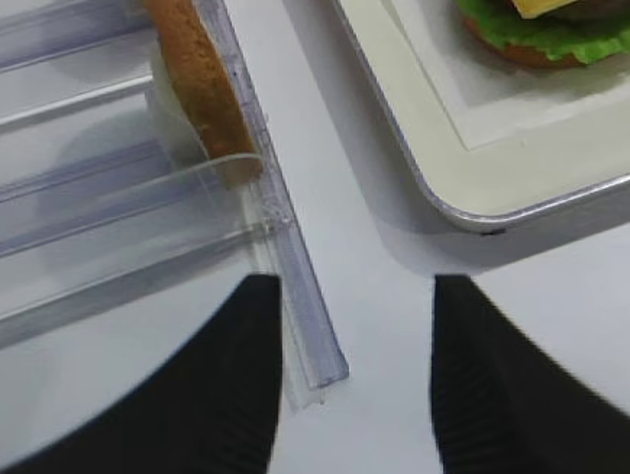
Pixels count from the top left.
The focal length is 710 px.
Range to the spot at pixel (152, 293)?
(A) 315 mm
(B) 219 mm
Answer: A
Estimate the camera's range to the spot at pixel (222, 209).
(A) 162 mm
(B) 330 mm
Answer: B
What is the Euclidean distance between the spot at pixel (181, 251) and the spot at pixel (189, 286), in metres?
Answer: 0.018 m
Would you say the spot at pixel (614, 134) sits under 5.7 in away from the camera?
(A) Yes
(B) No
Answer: B
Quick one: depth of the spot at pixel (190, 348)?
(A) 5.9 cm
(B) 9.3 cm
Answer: B
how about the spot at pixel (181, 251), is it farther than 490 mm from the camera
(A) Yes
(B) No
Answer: B
